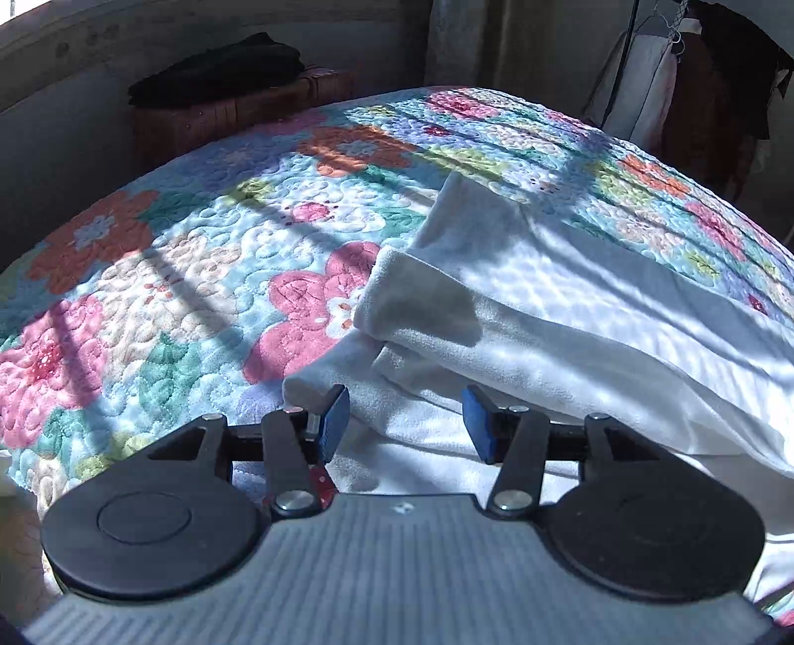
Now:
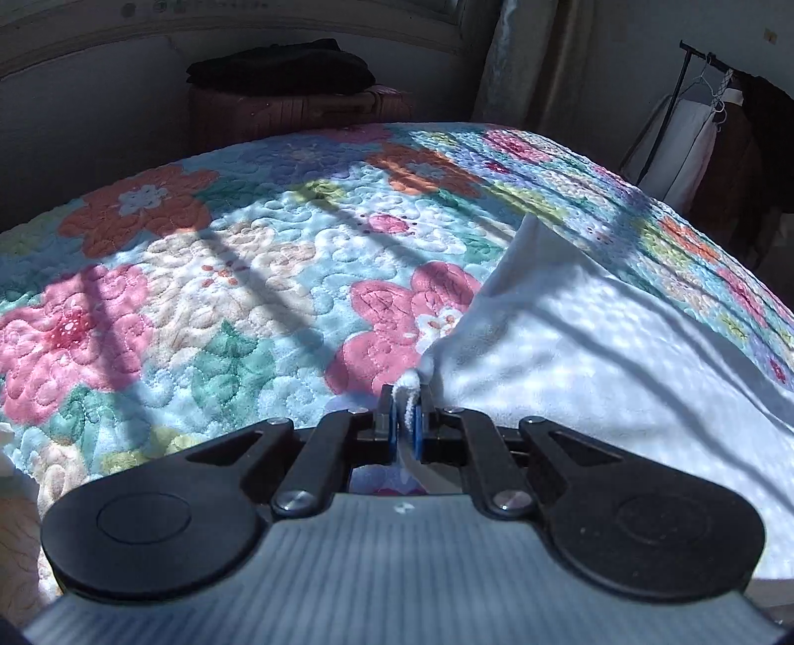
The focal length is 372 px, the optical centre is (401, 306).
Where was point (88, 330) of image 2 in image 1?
[59, 360]
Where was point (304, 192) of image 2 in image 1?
[235, 194]
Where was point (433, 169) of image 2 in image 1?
[365, 145]
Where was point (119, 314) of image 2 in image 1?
[82, 341]
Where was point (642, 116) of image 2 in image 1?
[600, 56]
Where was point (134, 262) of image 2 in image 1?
[91, 291]
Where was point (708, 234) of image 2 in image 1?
[679, 168]
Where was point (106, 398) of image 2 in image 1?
[76, 415]
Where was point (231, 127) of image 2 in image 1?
[171, 142]
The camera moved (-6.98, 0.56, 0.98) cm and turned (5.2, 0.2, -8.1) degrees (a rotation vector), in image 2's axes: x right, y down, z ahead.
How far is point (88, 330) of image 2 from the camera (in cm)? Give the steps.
Same point in image 1: (59, 360)
Lens distortion: too large to triangulate
Depth ≈ 19.9 cm
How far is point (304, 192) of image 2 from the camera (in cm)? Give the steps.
Same point in image 1: (235, 194)
Lens distortion: too large to triangulate
Depth ≈ 39.3 cm
